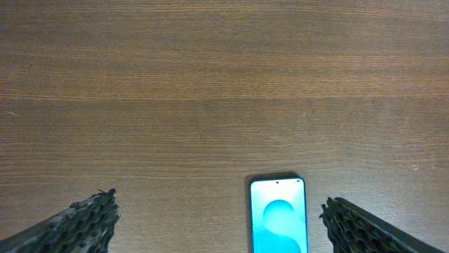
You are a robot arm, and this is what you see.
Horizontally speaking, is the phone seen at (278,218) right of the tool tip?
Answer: Yes
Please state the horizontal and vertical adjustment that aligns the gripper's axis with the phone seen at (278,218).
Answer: 72 mm right, 168 mm down
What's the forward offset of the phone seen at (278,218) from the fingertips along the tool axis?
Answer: 146 mm
